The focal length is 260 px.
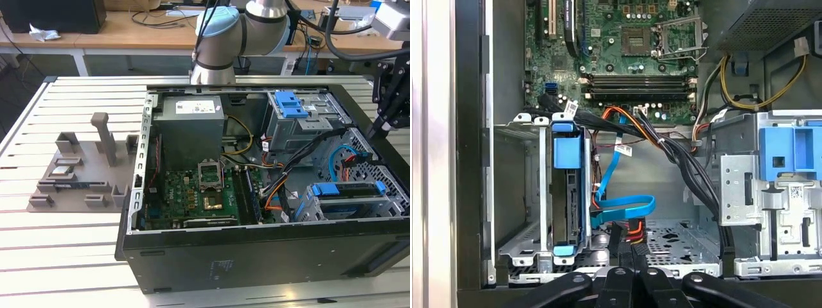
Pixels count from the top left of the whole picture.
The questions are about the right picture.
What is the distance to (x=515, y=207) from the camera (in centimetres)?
31.4

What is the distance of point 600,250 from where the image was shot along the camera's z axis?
0.782ft

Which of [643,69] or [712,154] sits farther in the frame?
[643,69]

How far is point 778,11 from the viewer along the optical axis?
25.0cm

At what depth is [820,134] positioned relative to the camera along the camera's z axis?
0.695ft

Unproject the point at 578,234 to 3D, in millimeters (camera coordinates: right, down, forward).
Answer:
(-33, 69, 228)

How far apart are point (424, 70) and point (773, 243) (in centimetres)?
49.2

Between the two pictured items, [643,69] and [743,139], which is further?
[643,69]

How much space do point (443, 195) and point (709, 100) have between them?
41.5 centimetres

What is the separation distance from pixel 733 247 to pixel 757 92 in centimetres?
26.7

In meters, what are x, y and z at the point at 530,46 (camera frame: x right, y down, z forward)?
(-0.121, -0.158, 0.358)

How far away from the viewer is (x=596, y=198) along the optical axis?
291 millimetres

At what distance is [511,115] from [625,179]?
7.08 inches

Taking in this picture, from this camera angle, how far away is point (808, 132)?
21.4cm

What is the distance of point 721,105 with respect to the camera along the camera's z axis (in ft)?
1.233

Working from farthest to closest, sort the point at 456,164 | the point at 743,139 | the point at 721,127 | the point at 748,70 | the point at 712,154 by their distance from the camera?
1. the point at 748,70
2. the point at 712,154
3. the point at 721,127
4. the point at 743,139
5. the point at 456,164

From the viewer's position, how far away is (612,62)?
362 millimetres

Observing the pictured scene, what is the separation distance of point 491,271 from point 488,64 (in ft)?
0.554

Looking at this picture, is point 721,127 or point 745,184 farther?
point 721,127

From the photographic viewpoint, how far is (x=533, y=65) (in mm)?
357

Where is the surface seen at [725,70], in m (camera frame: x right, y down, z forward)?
(0.164, -0.131, 0.377)

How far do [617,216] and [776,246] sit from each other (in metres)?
0.142

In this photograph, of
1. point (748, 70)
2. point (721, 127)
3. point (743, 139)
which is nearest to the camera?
point (743, 139)
